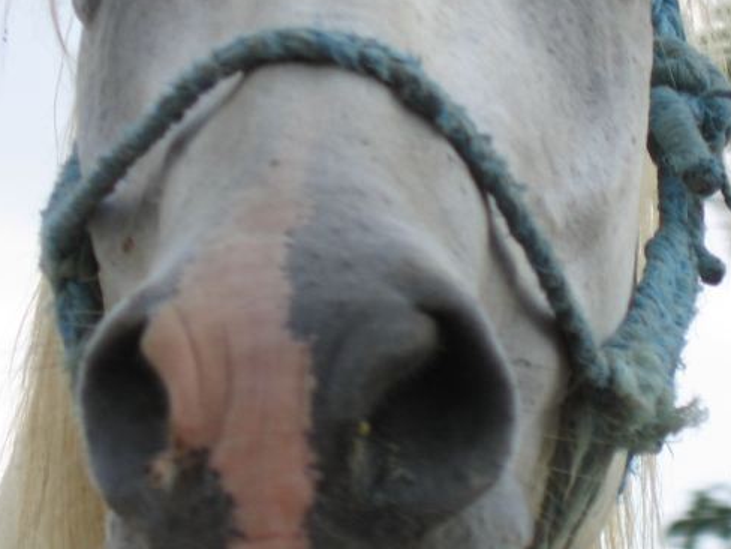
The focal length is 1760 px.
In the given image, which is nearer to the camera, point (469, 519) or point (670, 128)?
point (469, 519)

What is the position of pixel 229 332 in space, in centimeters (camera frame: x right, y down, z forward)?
(-11, 5, 144)

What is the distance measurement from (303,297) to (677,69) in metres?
1.07

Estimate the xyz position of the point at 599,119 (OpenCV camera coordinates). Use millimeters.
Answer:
(272, -180, 2023)

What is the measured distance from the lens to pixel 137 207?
1837 mm

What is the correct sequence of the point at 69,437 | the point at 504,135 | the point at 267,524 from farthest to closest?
the point at 69,437 → the point at 504,135 → the point at 267,524

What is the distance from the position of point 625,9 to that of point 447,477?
863 millimetres

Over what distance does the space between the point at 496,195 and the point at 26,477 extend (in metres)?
0.85

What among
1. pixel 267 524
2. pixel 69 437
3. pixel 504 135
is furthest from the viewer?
pixel 69 437

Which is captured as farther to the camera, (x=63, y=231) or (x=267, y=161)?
(x=63, y=231)

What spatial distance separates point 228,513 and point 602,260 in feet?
2.32

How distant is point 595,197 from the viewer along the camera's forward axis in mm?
1975

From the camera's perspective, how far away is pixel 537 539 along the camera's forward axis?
1920 mm

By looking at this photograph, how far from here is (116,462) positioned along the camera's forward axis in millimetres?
1498

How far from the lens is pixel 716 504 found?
4.60m

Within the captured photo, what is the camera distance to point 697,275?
2.22 m

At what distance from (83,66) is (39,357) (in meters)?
0.41

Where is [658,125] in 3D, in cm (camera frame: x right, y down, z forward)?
(39, -20, 232)

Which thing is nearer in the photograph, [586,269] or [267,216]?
[267,216]

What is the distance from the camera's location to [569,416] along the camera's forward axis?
73.9 inches

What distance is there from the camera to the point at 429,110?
1680mm

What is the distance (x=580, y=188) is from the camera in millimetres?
1948

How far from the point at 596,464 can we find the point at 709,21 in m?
1.03
